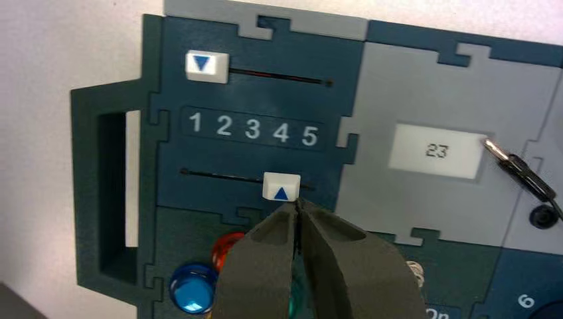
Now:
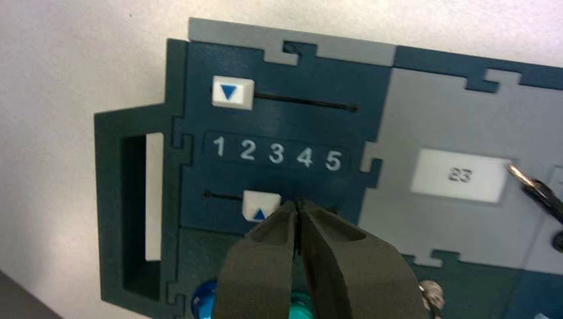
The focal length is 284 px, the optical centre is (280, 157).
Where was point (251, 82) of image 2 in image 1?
[226, 55]
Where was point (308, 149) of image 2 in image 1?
[284, 125]
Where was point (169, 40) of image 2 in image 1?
[145, 16]
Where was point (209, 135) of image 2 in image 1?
[185, 111]
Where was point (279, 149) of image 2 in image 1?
[255, 124]
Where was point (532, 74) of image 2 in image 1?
[502, 48]
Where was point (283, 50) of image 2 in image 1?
[258, 25]
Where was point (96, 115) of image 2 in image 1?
[73, 92]
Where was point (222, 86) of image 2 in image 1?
[196, 58]
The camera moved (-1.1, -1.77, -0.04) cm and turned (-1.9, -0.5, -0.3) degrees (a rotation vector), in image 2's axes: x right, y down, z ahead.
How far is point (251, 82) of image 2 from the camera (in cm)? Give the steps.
Same point in image 1: (226, 55)
Lens distortion: small
With the camera's turn undone = (226, 55) rotated by (1.9, 0.5, 0.3) degrees = (228, 44)
Shift in y = 44 - 82 = -38 px
Pixels from centre = 44 - 157 = -113 px
Depth = (focal length · move down - pixels from centre · move ahead) / shift = (284 · (-1.77) - (-113) · (-0.04)) / (-38) = (-502.68 - 4.52) / (-38) = -507.2 / (-38) = 13.3 cm
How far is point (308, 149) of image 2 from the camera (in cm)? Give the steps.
Same point in image 1: (284, 125)
Lens distortion: small
With the camera's turn undone = (284, 125) rotated by (1.9, 0.5, 0.3) degrees = (287, 115)
Shift in y = 115 - 149 = -34 px
Pixels from centre = 115 - 157 = -42 px
Depth = (focal length · move down - pixels from centre · move ahead) / shift = (284 · (-1.77) - (-42) · (-0.04)) / (-34) = (-502.68 - 1.68) / (-34) = -504.36 / (-34) = 14.8 cm
